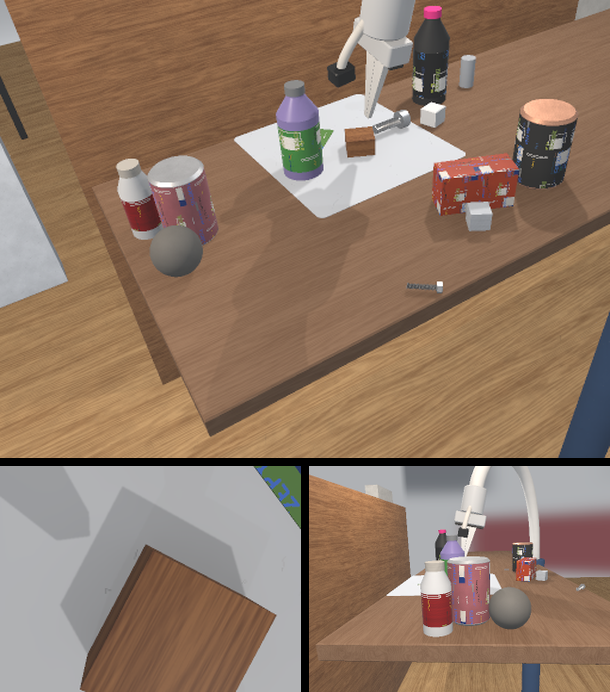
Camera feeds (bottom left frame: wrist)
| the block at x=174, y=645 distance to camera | 0.116 m |
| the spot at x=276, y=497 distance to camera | 0.141 m |
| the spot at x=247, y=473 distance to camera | 0.139 m |
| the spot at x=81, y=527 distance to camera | 0.137 m |
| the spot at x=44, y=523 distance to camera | 0.135 m |
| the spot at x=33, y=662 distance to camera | 0.143 m |
